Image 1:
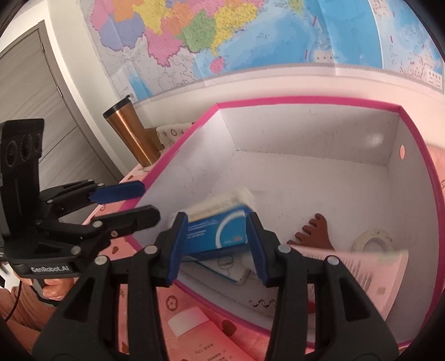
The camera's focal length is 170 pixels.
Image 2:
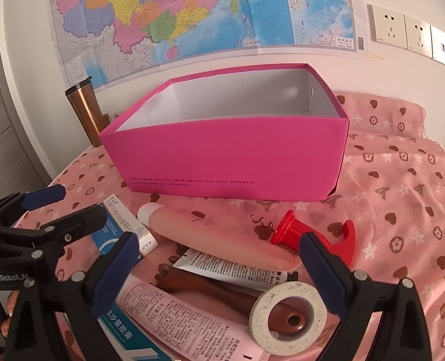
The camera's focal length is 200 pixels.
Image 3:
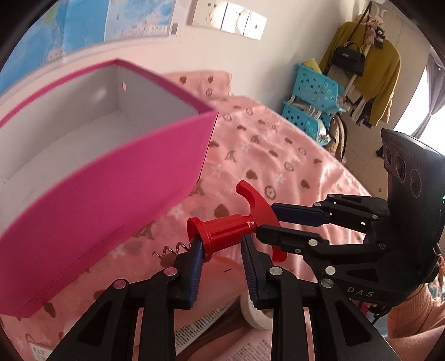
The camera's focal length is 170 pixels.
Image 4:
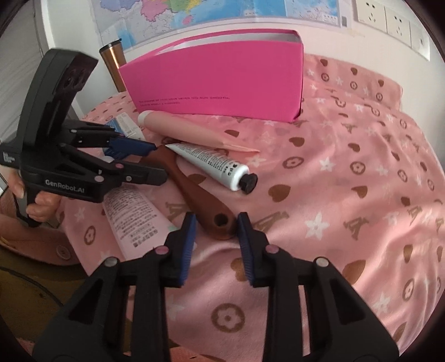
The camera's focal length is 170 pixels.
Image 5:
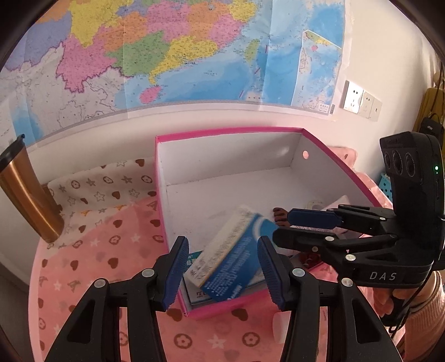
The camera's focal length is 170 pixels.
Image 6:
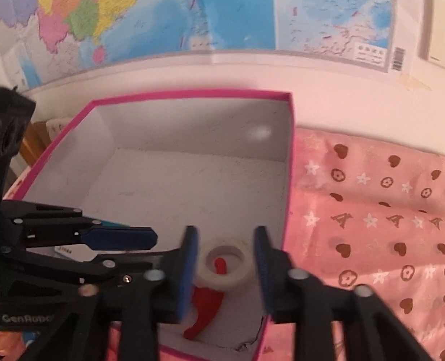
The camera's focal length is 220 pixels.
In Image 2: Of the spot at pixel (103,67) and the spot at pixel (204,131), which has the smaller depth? spot at pixel (204,131)
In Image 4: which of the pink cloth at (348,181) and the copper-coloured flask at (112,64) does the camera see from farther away copper-coloured flask
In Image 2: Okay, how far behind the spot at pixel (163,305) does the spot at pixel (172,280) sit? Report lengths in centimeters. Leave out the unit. 2.9
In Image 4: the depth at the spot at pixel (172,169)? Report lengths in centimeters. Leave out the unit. 16.2
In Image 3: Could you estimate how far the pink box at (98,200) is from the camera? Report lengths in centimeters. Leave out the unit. 8.3
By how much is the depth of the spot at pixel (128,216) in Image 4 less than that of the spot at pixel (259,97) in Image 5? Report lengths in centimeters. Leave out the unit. 15.9
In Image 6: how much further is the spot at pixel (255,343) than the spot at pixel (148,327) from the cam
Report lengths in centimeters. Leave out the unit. 10.0
